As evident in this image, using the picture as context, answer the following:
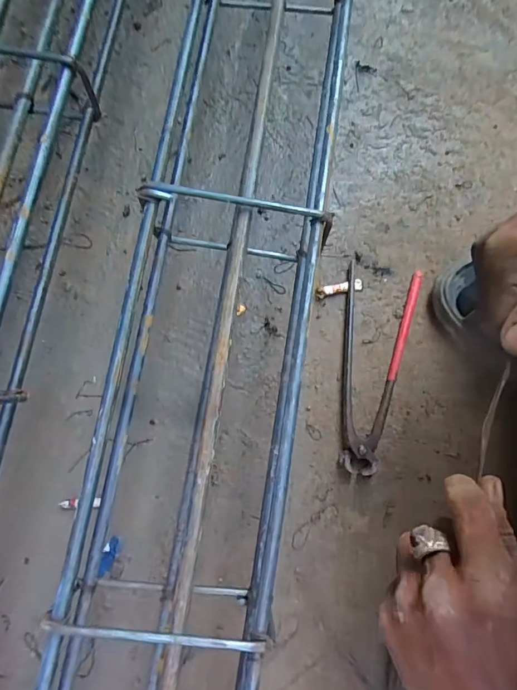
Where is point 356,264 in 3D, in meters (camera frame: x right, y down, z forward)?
(0.104, -0.085, 0.454)

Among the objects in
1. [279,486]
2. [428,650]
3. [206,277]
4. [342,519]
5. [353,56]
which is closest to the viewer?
[428,650]

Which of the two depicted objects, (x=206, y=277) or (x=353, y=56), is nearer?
(x=206, y=277)

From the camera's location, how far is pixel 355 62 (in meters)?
0.505

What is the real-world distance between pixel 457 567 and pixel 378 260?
32.3cm

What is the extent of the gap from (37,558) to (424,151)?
1.888ft

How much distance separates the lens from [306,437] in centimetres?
42.0

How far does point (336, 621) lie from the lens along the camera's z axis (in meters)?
0.389

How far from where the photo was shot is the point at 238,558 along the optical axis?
39.9 centimetres

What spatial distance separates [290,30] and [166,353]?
42.2 centimetres

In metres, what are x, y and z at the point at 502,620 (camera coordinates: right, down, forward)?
(0.102, 0.115, 0.179)

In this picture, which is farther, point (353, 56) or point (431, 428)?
point (353, 56)

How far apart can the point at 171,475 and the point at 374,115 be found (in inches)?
17.81

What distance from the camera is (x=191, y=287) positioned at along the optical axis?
0.452m

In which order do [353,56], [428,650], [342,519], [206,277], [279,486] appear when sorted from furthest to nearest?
[353,56] → [206,277] → [342,519] → [279,486] → [428,650]

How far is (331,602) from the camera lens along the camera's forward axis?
39.3cm

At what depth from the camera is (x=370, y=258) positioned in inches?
17.94

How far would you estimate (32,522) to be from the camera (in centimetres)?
40.2

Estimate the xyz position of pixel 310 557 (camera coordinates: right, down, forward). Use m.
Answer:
(0.048, 0.197, 0.400)

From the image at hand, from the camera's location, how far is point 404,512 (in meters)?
0.406

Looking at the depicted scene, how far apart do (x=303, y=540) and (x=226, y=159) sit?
410mm

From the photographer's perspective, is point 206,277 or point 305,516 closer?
point 305,516

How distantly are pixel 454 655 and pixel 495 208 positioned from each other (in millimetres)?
435
